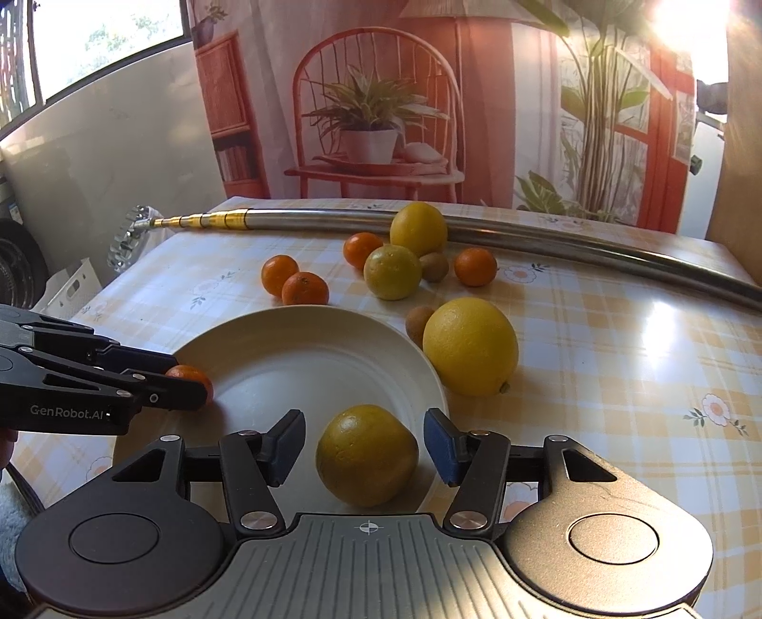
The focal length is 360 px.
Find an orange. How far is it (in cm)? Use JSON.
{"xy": [475, 265], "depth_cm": 28.5}
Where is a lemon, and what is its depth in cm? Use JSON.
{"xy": [469, 340], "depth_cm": 18.5}
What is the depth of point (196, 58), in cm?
71.5
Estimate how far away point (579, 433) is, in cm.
17.8
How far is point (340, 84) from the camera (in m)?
0.664
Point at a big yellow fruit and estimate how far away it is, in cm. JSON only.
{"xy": [366, 456], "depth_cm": 12.7}
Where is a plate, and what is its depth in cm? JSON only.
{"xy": [315, 360], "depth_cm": 24.1}
